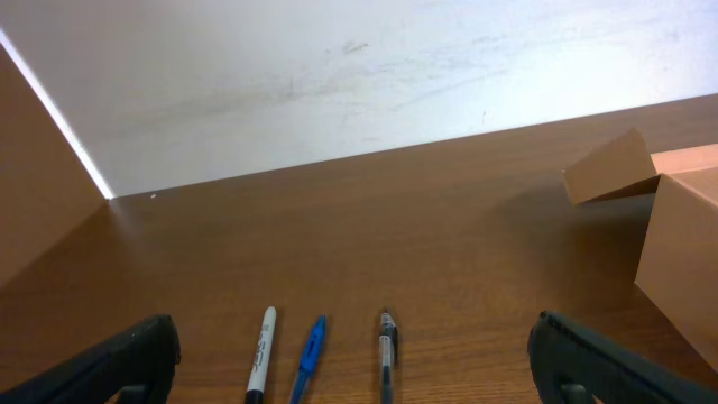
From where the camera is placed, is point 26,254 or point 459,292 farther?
point 26,254

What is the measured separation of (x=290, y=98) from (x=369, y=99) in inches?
5.02

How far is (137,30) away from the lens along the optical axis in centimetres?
53.8

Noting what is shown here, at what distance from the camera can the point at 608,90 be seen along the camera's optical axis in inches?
22.02

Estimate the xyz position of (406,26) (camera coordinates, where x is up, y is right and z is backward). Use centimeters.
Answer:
(25.5, 6.7, -52.4)

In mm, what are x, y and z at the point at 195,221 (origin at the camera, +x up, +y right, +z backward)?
(-27, -243, -537)

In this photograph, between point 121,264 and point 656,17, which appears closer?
point 121,264

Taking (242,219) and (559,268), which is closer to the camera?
(559,268)

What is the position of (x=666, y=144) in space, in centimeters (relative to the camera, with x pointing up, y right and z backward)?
(7.4, 38.7, -45.5)

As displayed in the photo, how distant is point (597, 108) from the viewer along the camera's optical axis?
0.574m

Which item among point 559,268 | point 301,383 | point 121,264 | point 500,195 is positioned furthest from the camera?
point 121,264

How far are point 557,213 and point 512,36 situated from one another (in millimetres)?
291

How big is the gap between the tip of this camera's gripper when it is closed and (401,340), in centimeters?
20.9

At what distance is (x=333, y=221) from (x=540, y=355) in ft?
1.236

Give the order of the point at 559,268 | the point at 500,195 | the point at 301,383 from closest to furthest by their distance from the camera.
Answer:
the point at 301,383
the point at 559,268
the point at 500,195

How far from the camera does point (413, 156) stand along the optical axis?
57.7 cm

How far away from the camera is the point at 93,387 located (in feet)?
0.215

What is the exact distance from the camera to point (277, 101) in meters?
0.586

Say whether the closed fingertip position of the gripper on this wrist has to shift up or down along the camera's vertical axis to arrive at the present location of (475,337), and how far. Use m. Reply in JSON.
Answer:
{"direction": "down", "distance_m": 0.068}

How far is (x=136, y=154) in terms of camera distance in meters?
0.643

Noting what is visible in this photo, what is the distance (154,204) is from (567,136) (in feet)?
2.202

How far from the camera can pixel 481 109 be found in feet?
1.909

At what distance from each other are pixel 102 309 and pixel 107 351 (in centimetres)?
41.5

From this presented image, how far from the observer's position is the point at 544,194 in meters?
0.416

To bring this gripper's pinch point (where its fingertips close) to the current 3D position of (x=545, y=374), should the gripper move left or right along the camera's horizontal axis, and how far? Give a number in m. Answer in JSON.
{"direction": "right", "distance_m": 0.046}

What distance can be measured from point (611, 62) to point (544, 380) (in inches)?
24.16

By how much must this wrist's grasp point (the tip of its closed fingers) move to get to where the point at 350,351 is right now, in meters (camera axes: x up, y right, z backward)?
(-0.084, -0.007, -0.192)
